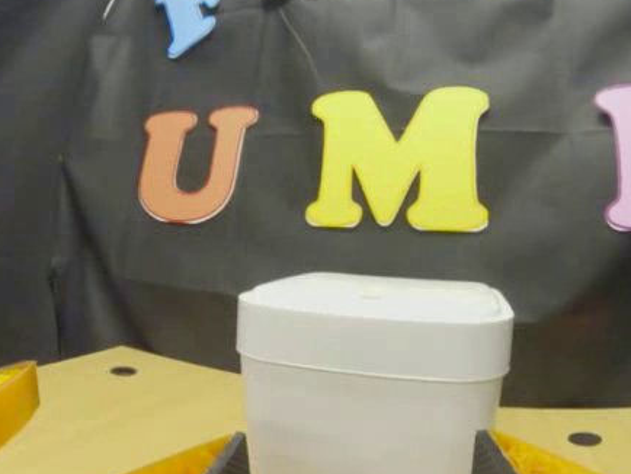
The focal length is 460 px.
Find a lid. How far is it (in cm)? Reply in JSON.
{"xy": [375, 310], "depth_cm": 30.6}
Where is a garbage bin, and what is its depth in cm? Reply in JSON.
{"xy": [371, 425], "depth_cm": 29.8}
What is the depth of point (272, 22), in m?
0.984
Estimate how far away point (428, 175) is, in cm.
84.2
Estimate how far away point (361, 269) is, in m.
0.869
